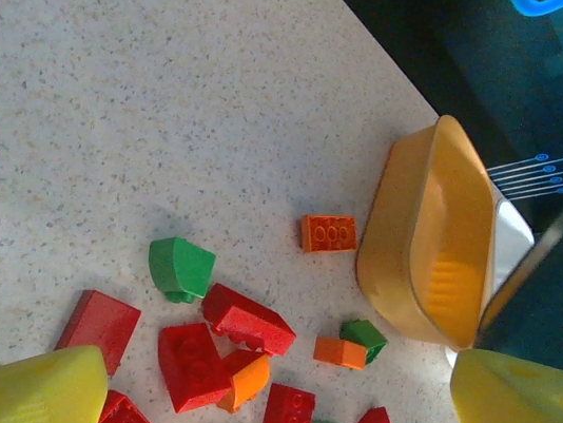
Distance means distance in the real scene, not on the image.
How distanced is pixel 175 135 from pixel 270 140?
0.093 meters

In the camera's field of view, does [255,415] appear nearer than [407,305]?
Yes

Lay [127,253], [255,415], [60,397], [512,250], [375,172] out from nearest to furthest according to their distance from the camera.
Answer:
[60,397], [127,253], [255,415], [375,172], [512,250]

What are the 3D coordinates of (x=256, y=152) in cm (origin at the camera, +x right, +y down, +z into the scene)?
(-2.1, -4.9, 34.2)

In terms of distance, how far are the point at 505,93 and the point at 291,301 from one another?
424 mm

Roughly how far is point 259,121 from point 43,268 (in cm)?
20.3

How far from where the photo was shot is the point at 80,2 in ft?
0.840

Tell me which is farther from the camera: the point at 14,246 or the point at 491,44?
the point at 491,44

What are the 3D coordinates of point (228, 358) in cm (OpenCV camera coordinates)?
(-3.7, 10.3, 28.6)

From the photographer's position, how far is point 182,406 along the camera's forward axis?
233 mm

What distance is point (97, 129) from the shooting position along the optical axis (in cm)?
25.2

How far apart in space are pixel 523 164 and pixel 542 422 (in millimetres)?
712

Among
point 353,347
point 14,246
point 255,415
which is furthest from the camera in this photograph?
point 353,347

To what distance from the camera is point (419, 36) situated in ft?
1.639

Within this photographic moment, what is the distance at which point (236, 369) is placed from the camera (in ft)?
0.870

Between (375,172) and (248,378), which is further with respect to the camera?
(375,172)

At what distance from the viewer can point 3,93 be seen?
21.9 cm

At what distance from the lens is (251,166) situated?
33.6 cm

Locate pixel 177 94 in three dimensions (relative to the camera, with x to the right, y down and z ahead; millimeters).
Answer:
(-75, -85, 296)

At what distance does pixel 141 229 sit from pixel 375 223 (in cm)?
24.3

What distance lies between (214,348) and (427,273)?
1.074ft

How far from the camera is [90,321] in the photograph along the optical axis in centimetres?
21.7

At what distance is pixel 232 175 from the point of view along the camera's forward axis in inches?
12.61
